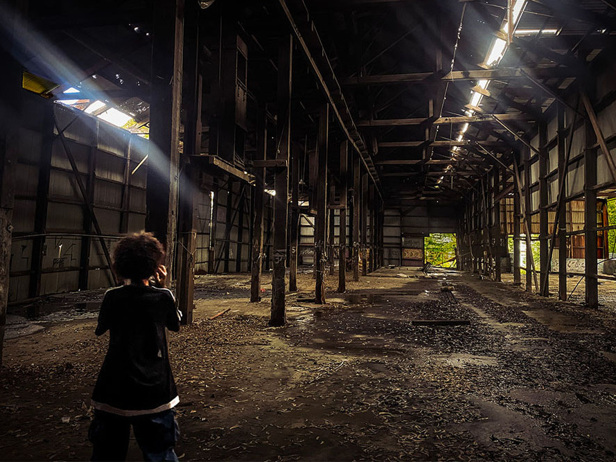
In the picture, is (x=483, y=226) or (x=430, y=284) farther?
(x=483, y=226)

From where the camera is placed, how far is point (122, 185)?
40.3 feet

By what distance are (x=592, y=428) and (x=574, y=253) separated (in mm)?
23457

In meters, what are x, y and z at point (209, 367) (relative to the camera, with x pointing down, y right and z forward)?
(1.45, -1.04, 3.89)

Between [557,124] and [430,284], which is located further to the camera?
[430,284]

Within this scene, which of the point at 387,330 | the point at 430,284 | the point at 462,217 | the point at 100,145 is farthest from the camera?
the point at 462,217

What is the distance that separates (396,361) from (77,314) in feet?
20.0

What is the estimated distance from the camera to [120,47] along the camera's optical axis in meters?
7.88

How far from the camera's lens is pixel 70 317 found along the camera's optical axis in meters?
6.65

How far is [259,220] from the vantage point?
826 cm

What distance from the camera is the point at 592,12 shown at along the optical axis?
677 centimetres

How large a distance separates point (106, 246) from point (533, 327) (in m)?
11.5

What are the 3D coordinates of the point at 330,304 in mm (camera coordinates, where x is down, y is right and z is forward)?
(1742, 549, 8664)

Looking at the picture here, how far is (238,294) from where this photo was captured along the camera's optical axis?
34.0 feet

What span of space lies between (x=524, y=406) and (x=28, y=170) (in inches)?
435

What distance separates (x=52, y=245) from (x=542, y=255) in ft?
45.2

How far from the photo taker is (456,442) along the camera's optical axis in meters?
2.40

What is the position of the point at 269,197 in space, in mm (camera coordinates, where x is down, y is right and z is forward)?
(-2154, -2447, 23311)

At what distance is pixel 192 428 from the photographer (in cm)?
259

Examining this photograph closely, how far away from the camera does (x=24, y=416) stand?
275 cm

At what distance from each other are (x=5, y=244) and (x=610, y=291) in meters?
15.8

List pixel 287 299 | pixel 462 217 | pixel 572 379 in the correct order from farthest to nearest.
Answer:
1. pixel 462 217
2. pixel 287 299
3. pixel 572 379
